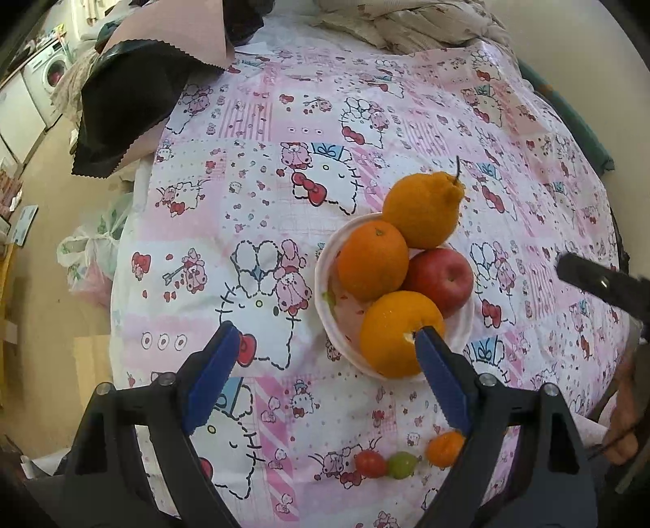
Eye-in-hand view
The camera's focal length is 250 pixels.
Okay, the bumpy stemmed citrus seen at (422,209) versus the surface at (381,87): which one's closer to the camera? the bumpy stemmed citrus seen at (422,209)
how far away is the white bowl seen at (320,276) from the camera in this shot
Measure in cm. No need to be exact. 25 centimetres
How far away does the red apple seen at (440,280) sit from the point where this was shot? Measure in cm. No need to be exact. 23 centimetres
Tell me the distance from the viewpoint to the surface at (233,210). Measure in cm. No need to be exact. 28 centimetres
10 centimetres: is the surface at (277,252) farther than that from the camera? yes
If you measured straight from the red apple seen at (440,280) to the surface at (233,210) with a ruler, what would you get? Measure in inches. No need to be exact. 10 inches
